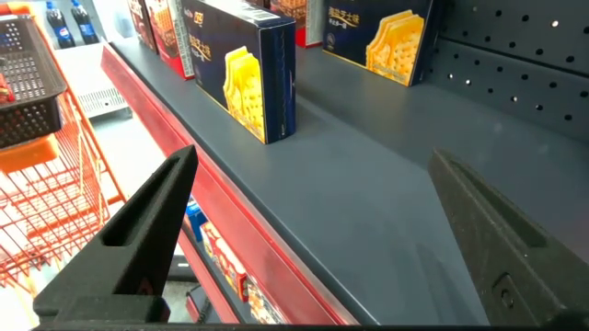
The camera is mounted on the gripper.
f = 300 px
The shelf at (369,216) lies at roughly 231 mm from the camera.
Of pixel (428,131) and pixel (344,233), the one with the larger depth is pixel (428,131).
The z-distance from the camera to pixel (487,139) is 305 mm.
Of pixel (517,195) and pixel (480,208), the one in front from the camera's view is pixel (480,208).
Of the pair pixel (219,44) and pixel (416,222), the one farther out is pixel (219,44).
